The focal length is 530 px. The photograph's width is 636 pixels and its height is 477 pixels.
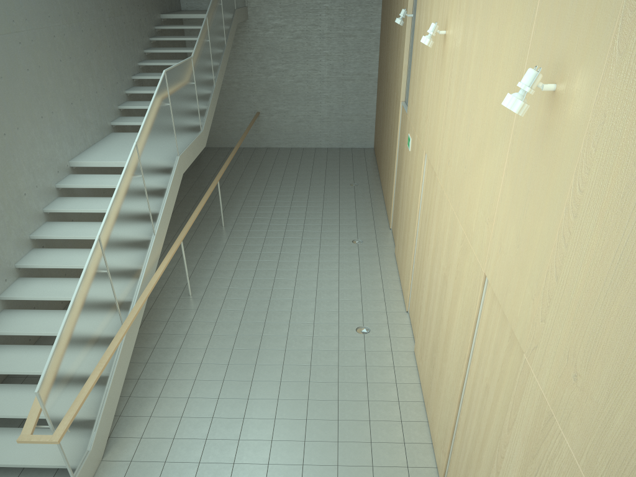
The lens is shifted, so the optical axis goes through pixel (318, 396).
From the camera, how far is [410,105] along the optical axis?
710cm

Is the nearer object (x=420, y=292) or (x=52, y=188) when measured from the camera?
(x=420, y=292)

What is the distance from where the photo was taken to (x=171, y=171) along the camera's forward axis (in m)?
6.95

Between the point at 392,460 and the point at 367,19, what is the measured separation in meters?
12.1

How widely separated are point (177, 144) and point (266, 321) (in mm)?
2741

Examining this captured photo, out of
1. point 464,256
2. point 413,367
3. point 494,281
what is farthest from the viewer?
point 413,367

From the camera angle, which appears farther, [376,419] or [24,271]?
[24,271]

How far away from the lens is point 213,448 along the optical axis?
508 cm

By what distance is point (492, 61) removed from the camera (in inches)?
131

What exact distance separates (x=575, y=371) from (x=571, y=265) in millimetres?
439

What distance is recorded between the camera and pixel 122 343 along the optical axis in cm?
543

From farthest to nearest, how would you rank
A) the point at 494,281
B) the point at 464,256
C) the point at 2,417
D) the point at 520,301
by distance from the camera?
the point at 2,417 → the point at 464,256 → the point at 494,281 → the point at 520,301

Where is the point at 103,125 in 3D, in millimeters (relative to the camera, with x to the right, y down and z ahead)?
(-3414, -4317, 8396)

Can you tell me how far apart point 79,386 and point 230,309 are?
3014 millimetres

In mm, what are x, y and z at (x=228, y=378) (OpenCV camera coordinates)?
(-1016, -203, 5973)

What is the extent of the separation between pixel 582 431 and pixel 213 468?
3.50 m

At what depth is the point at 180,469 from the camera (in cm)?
487

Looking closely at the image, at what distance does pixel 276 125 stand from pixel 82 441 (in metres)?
12.0

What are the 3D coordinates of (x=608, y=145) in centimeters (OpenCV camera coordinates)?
(103, -89, 187)

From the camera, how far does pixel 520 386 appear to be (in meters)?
2.72

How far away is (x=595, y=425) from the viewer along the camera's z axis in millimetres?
1934

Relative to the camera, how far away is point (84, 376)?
4.64m

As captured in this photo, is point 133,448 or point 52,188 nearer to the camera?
point 133,448
